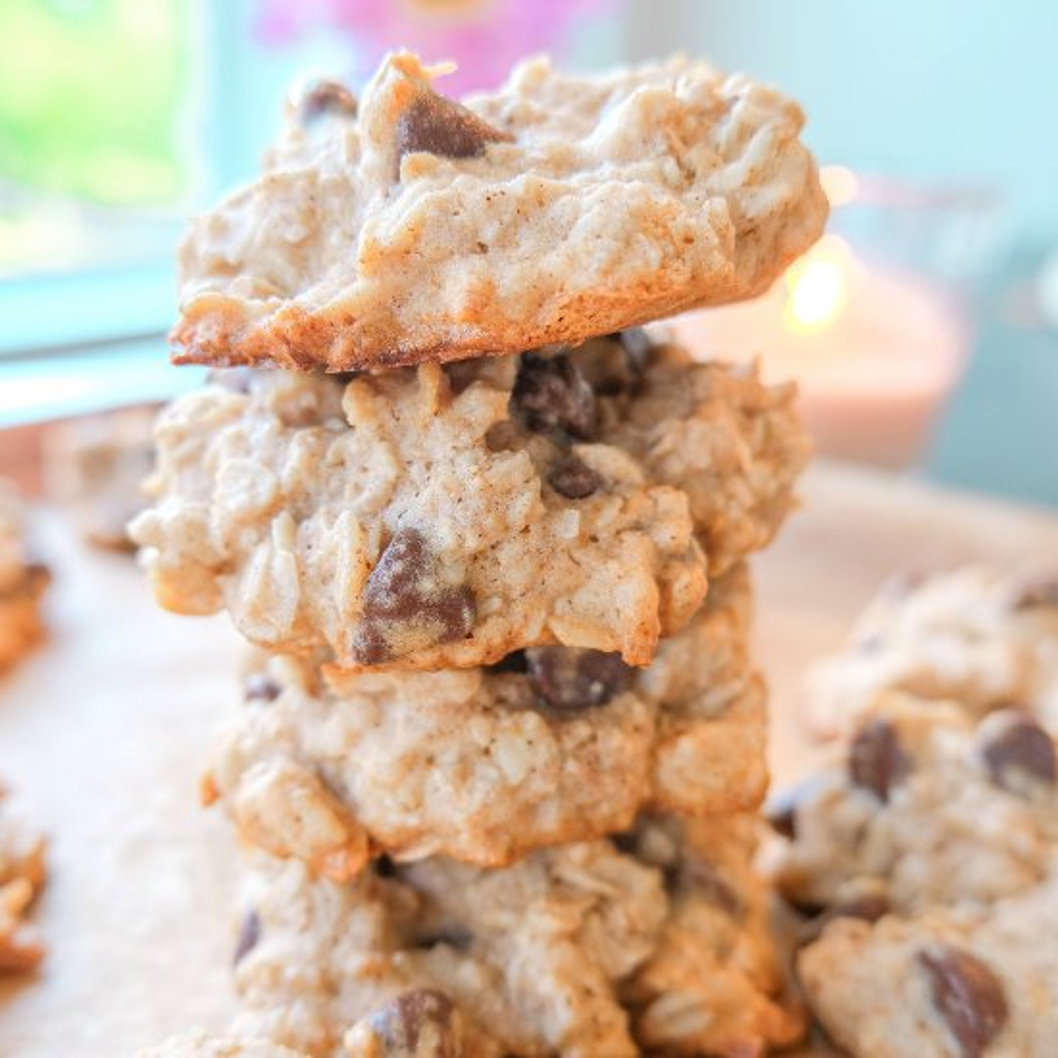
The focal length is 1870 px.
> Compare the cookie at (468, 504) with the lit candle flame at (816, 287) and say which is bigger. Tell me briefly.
The cookie, at its longest.
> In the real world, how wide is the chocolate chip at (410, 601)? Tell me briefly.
Maybe 1 centimetre.
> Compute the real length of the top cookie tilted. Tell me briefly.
6 centimetres end to end.
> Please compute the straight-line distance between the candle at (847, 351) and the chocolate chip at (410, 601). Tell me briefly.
Around 23 centimetres, point to point.
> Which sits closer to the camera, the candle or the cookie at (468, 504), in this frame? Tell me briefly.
It looks like the cookie is nearer.
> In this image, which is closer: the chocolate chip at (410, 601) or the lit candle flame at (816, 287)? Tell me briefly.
The chocolate chip, by the look of it.
